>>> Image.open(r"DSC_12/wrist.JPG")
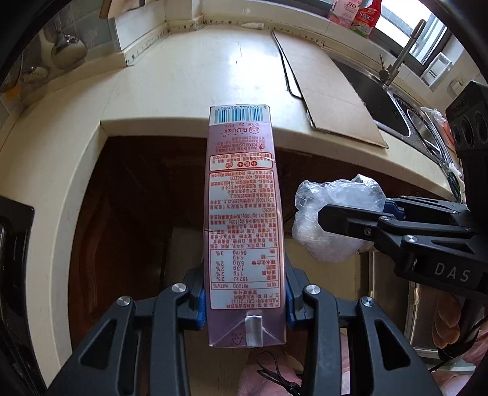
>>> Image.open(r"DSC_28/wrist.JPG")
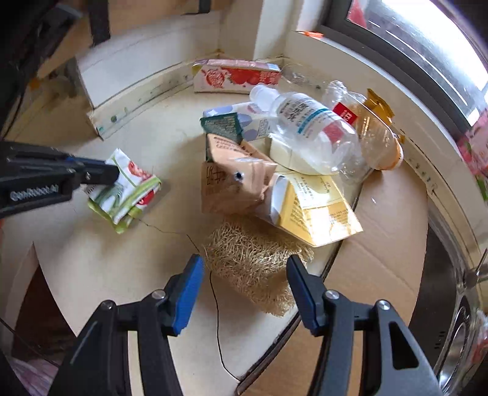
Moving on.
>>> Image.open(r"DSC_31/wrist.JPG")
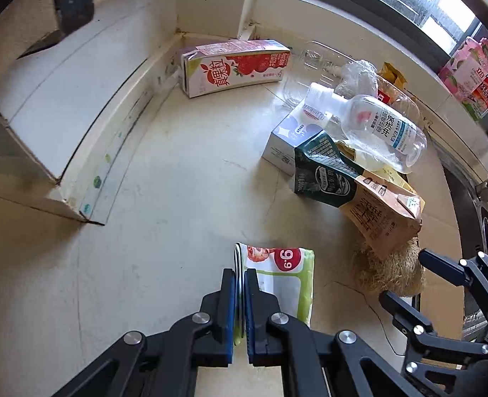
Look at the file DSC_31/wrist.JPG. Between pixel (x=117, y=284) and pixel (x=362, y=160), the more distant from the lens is pixel (x=362, y=160).
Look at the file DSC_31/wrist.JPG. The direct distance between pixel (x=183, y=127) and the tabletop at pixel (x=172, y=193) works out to 7.1 cm.
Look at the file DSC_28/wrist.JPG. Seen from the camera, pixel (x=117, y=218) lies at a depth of 12.7 cm.
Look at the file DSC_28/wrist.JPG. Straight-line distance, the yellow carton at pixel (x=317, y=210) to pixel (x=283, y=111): 10.5 cm.
